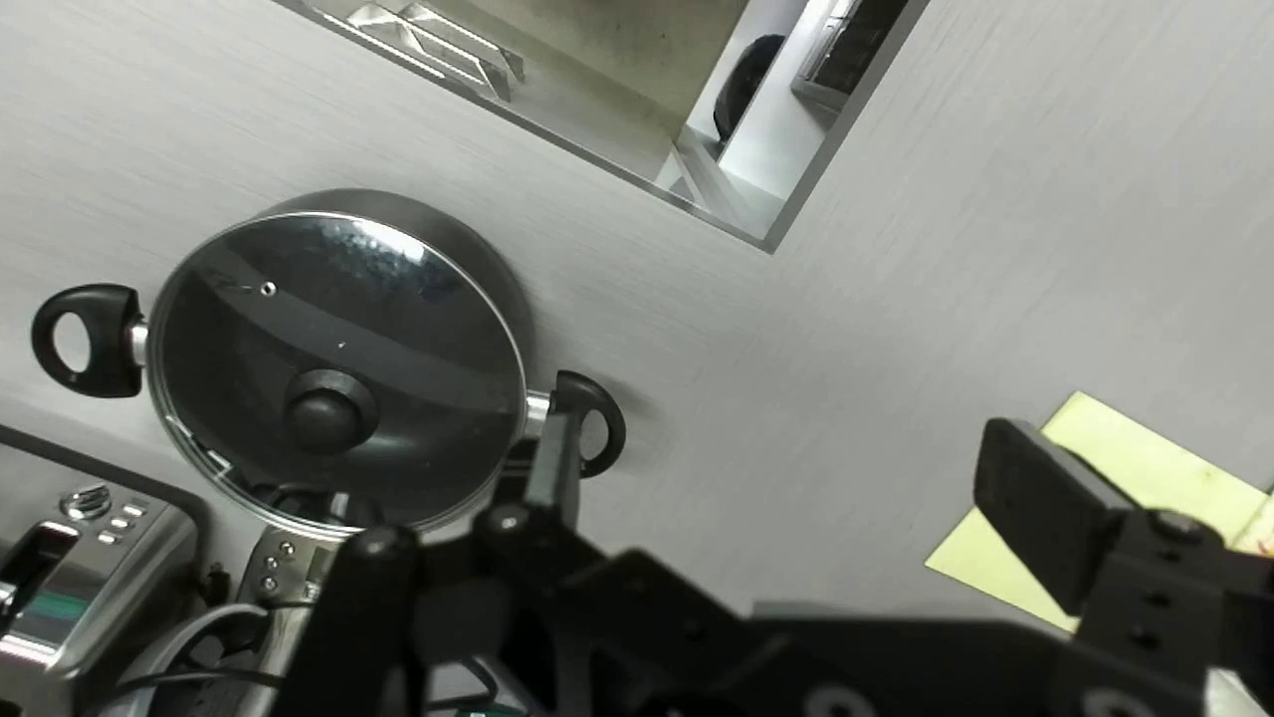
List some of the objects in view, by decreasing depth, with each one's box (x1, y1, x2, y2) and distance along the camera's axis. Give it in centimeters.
- yellow paper: [926, 392, 1269, 630], 66.4 cm
- silver toaster: [0, 429, 197, 717], 53.2 cm
- metal rack: [282, 0, 526, 104], 50.3 cm
- black pot with lid: [32, 189, 625, 538], 46.3 cm
- black round object: [285, 389, 369, 455], 43.5 cm

